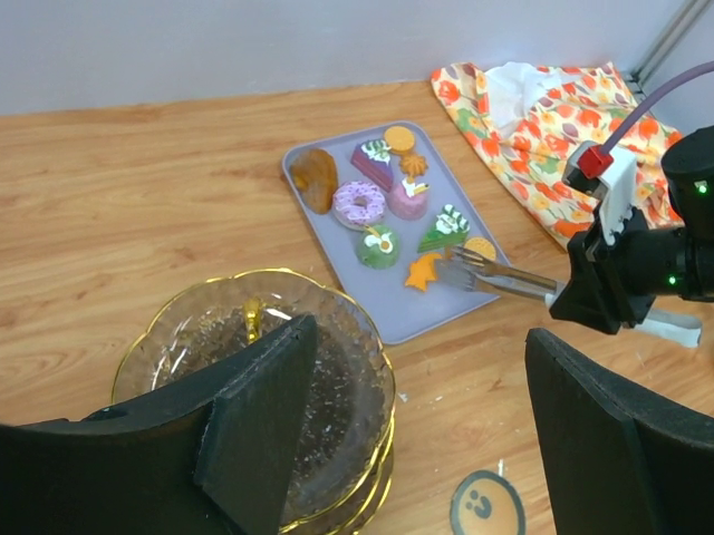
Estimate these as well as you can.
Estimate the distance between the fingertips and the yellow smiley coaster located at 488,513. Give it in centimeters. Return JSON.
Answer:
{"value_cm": 44.2}
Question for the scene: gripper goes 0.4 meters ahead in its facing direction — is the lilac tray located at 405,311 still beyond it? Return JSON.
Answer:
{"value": false}
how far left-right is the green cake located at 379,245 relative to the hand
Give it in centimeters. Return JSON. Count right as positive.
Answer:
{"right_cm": -5.8}
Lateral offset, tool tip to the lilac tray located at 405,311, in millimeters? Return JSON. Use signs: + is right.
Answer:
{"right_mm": -25}
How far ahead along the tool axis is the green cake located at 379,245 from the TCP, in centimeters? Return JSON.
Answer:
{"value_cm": 32.2}
